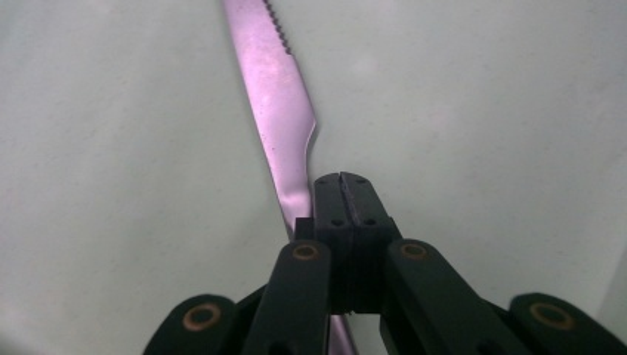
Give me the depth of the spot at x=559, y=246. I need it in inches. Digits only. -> 4.6
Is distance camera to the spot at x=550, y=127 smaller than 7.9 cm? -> nope
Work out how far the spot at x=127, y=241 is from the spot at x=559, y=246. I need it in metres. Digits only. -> 0.159
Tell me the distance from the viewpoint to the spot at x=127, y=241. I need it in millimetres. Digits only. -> 119
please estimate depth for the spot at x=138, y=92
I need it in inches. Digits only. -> 4.9
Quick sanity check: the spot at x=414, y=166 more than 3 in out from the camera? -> yep
